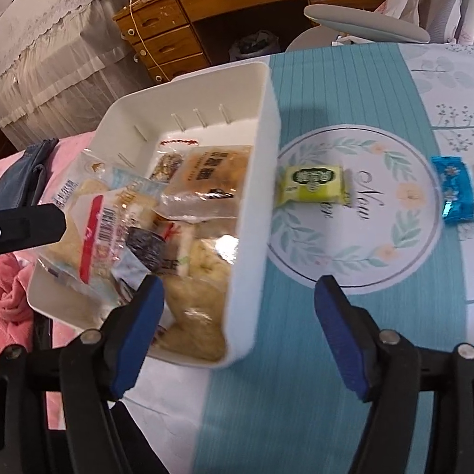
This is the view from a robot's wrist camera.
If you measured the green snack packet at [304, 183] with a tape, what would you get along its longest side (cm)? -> Approximately 6.5 cm
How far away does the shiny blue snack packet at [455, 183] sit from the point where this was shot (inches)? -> Approximately 8.7 in
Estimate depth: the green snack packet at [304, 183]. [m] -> Approximately 0.285 m
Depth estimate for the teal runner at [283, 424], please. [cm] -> Approximately 18.8 cm
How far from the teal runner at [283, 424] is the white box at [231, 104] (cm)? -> Approximately 36.8 cm
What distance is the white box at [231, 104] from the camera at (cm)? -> Approximately 36.7 cm
